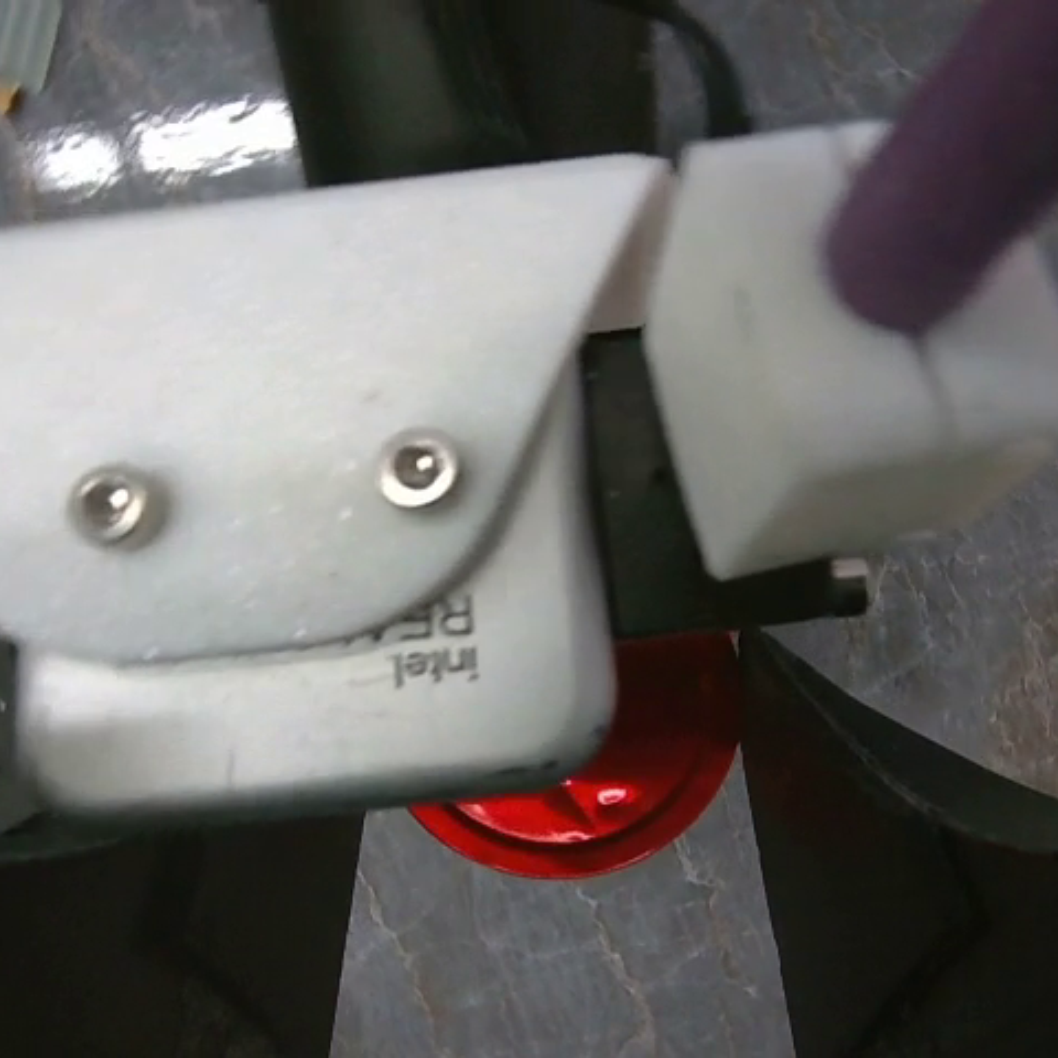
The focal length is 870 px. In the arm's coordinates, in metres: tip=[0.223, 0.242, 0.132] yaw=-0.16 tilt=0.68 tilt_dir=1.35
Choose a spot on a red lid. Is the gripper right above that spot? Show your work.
Red lid: pixel (660, 770)
Where the gripper would land: (542, 526)
Gap right in the image ≈ 0.016 m
Gap up in the image ≈ -0.018 m
Image right, in the arm's axes = (cos(yaw), sin(yaw)) = (cos(-0.16), sin(-0.16)) = (0.987, -0.159)
Image up, in the arm's axes = (-sin(yaw), cos(yaw)) = (0.159, 0.987)
Move = gap right × image right + gap up × image up = 0.016 × (0.987, -0.159) + (-0.018) × (0.159, 0.987) = (0.013, -0.020) m
Target = tip + move = (0.223, 0.242) + (0.013, -0.020) = (0.236, 0.222) m
Distance to move = √(0.013² + (-0.020)²) = 0.024 m
Lined up (within 0.02 m)? 0.024 ≥ 0.02, so no
